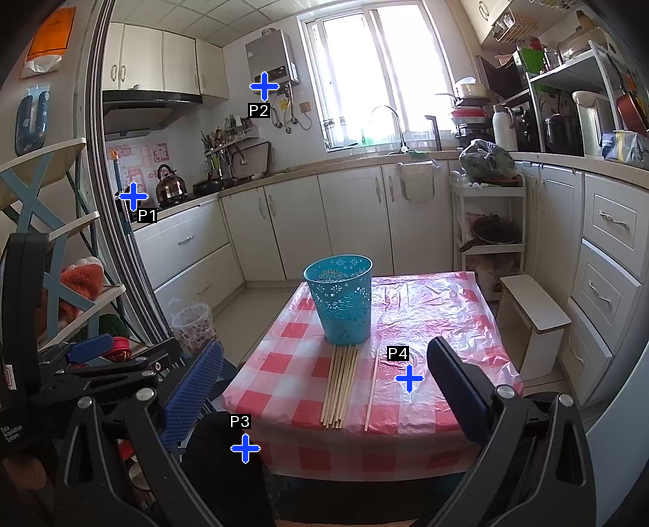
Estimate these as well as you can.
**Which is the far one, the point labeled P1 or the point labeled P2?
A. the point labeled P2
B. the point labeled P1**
A

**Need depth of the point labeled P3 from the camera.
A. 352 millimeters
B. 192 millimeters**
A

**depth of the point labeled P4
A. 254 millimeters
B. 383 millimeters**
B

